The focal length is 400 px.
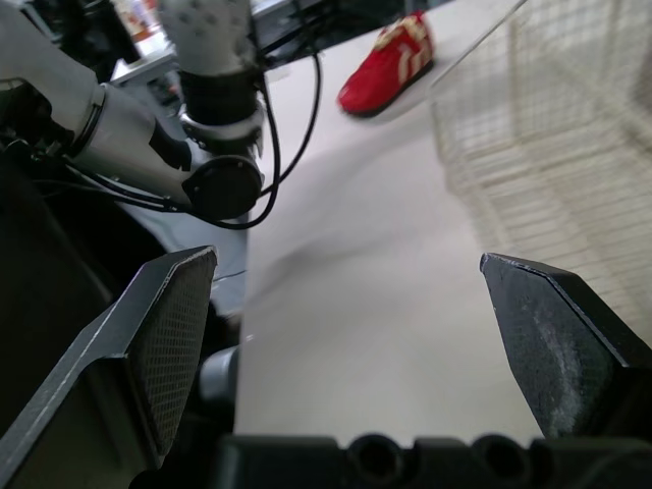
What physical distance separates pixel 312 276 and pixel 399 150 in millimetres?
174

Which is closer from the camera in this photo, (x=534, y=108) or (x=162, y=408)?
(x=162, y=408)

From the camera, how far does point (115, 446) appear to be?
6.2 centimetres

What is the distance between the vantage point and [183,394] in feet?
0.26

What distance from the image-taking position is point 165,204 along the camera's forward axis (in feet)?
1.10

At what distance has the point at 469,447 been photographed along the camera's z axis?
4.6cm

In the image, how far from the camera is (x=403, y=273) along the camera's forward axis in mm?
319

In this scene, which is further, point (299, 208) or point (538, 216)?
point (299, 208)

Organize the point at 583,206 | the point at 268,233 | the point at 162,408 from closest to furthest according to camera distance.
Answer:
1. the point at 162,408
2. the point at 583,206
3. the point at 268,233

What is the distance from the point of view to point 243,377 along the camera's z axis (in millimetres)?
316

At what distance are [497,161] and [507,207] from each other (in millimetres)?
60

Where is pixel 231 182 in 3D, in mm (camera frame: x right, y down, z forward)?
(-78, -50, 329)

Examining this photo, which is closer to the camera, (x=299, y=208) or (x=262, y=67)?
(x=262, y=67)

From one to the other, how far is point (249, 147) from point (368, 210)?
0.416 ft

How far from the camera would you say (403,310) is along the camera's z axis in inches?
11.72

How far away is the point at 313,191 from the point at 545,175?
0.737 feet

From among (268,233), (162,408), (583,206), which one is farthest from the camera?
(268,233)

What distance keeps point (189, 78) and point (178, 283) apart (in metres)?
0.25

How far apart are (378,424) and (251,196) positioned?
0.21m

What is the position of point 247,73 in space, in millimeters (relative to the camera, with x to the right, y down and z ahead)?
(-58, -125, 292)

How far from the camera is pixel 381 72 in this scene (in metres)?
0.49

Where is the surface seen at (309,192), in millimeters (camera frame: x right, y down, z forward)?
(-19, -57, 438)

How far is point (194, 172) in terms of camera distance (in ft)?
1.06
